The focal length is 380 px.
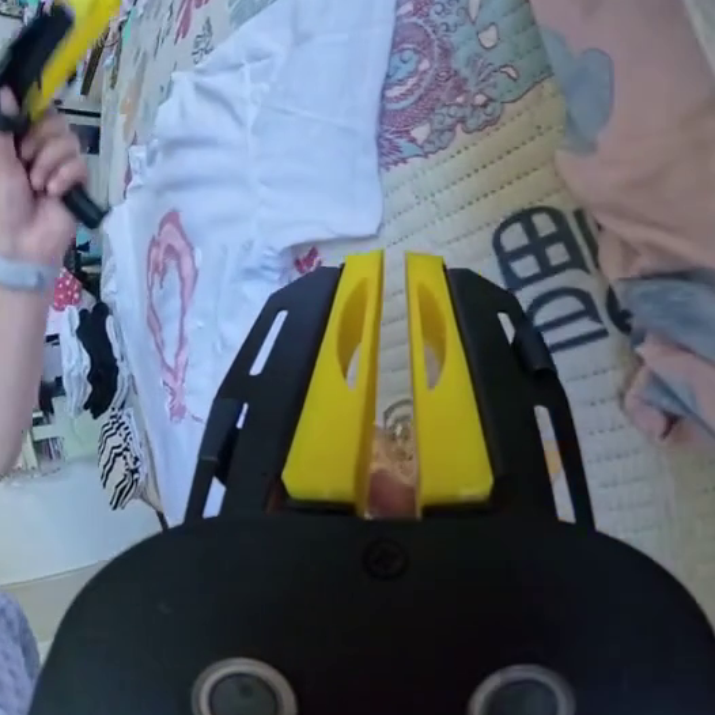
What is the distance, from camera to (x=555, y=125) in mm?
138

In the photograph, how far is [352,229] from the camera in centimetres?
24.2

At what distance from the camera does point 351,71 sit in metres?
0.216

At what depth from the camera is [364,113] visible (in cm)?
21.5

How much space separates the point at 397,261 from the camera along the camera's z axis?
0.218 m

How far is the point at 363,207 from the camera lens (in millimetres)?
233
